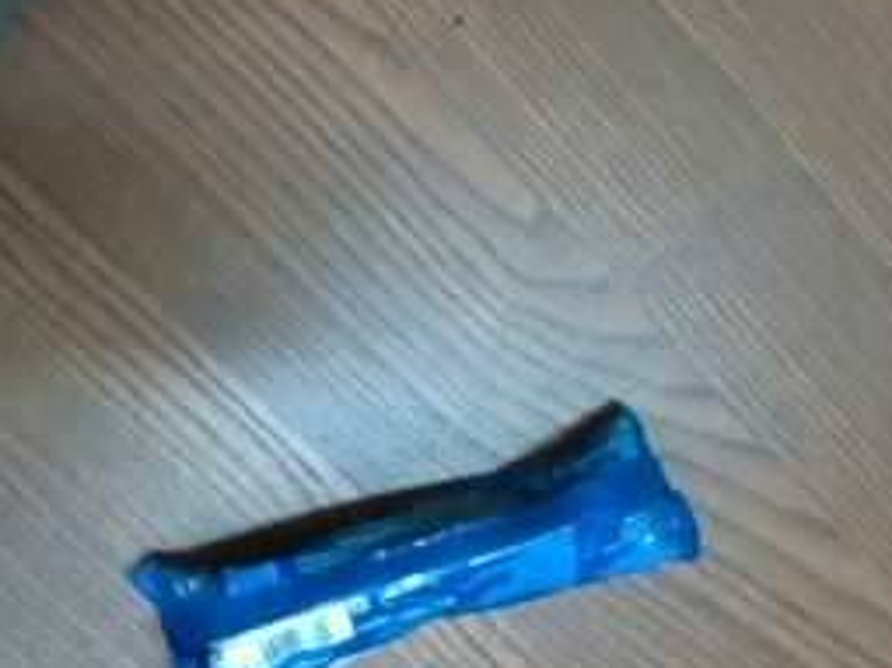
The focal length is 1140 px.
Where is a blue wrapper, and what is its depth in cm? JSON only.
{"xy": [540, 526], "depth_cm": 40.0}
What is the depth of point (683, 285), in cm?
44.1
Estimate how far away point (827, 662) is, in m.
0.48
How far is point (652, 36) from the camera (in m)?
0.43
